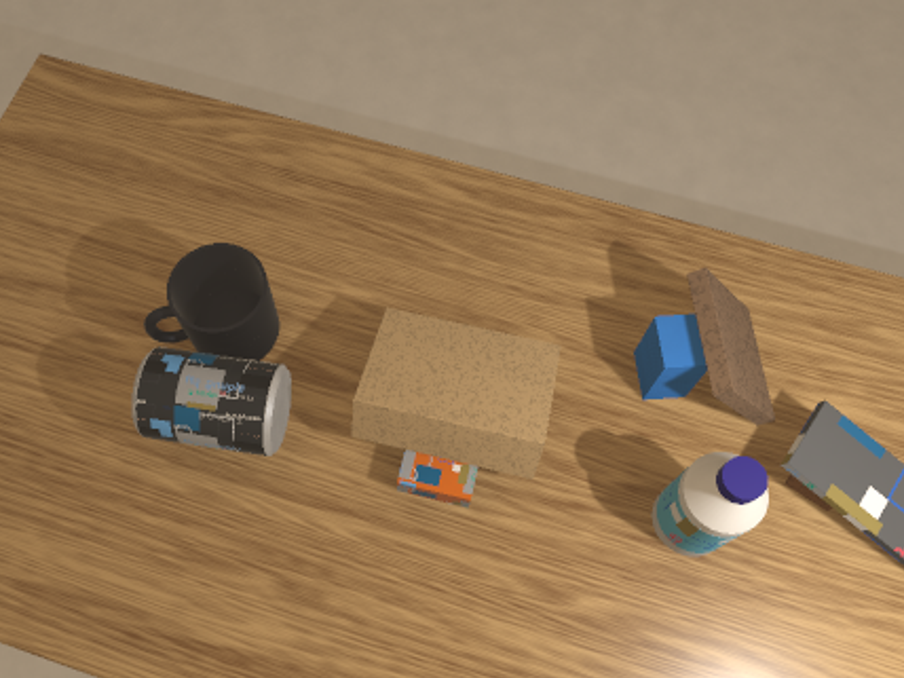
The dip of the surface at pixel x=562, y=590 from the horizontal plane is 0°.
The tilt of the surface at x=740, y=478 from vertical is 90°.
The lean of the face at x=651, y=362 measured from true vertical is 0°.
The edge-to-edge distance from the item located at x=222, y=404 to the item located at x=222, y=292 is 5 mm.
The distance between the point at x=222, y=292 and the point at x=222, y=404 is 150 mm.
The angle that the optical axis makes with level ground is 65°.
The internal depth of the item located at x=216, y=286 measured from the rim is 73 mm.
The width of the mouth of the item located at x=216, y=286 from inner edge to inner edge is 74 mm.
